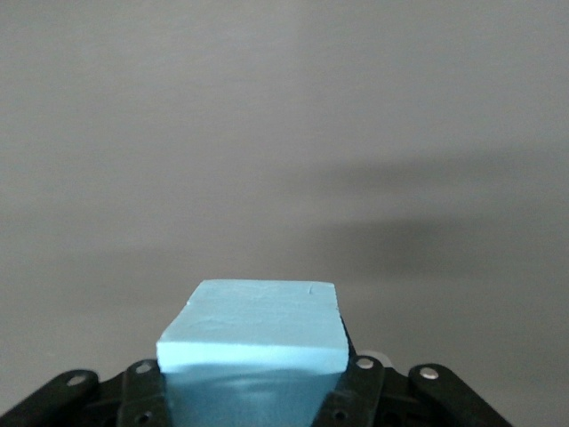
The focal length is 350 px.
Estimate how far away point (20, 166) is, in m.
0.386
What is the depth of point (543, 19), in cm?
31.3
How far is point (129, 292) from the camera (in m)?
0.430
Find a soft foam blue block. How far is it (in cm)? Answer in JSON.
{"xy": [253, 351], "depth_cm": 10.8}
